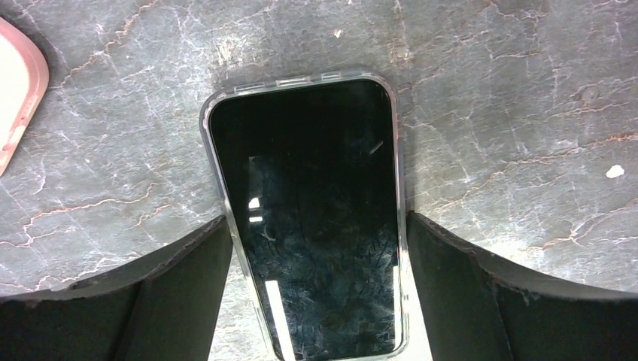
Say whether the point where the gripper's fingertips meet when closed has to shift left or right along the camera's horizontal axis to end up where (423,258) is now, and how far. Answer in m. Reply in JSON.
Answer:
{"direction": "right", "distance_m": 0.040}

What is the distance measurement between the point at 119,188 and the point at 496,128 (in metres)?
0.166

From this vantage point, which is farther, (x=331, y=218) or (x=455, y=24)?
(x=331, y=218)

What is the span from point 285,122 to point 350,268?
0.242 feet

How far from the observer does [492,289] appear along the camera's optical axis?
7.5cm

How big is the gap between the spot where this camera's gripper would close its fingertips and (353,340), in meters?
0.071

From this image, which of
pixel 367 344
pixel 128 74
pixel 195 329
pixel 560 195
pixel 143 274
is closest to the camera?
pixel 143 274

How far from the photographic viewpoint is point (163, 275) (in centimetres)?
8.3

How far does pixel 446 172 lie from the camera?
143 mm

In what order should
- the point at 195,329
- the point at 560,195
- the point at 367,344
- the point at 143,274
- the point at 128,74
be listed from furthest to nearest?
the point at 367,344 > the point at 560,195 > the point at 128,74 > the point at 195,329 > the point at 143,274

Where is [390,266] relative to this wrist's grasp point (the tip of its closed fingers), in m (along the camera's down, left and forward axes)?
(0.021, -0.033, 0.003)

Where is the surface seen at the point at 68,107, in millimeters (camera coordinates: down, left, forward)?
(-30, 102, 128)

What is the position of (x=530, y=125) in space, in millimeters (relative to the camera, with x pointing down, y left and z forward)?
(-23, -86, 134)

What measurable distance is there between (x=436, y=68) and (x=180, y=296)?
0.388 feet

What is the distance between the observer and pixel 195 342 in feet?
0.339

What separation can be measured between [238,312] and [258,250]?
54 mm

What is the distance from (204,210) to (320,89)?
0.077m

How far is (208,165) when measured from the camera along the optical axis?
140mm

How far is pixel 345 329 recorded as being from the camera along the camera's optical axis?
0.549 ft

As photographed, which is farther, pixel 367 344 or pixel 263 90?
pixel 367 344

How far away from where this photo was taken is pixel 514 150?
13.9 cm

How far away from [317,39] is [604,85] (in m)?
0.115

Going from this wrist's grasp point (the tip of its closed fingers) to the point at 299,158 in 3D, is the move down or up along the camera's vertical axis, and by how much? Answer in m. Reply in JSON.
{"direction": "up", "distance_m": 0.028}

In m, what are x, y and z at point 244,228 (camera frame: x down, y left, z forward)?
(0.021, 0.034, 0.142)

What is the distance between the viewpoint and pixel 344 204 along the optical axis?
138 mm

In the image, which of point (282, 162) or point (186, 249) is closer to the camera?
point (186, 249)

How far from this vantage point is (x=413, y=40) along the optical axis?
0.120 metres
